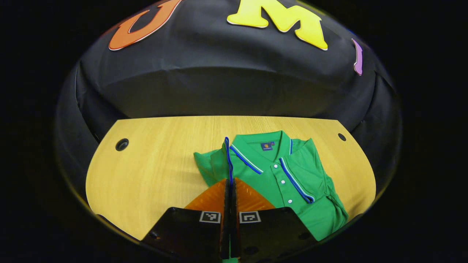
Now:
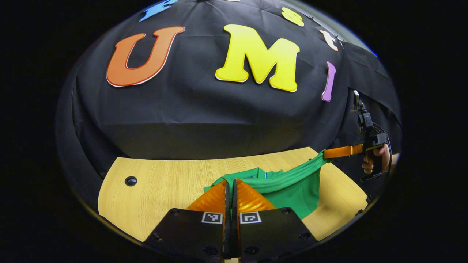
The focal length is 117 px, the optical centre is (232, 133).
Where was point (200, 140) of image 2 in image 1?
[209, 91]
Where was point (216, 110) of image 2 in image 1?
[229, 53]
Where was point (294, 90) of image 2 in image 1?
[325, 48]
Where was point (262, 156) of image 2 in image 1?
[286, 119]
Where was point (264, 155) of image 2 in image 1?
[288, 118]
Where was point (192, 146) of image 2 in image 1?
[198, 99]
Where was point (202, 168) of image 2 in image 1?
[209, 126]
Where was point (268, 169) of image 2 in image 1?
[294, 136]
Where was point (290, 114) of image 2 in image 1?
[321, 73]
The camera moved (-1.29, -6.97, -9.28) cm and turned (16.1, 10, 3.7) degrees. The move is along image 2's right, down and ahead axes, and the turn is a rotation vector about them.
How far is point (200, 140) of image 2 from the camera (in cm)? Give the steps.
In image 1: (209, 91)
Lens distortion: too large to triangulate
Estimated depth ≈ 40.2 cm
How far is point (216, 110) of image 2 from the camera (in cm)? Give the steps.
In image 1: (229, 53)
Lens distortion: too large to triangulate
Estimated depth ≈ 36.3 cm
